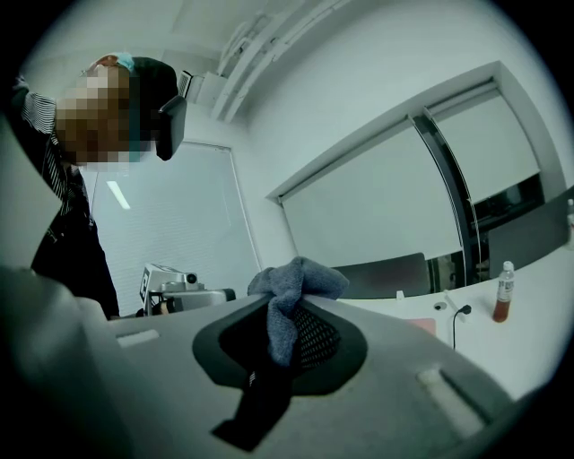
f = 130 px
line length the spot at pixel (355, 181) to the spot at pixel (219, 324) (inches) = 32
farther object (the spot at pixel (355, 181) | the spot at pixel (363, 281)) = spot at pixel (355, 181)
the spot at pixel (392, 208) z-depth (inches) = 23
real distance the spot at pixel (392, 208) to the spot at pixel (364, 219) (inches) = 6
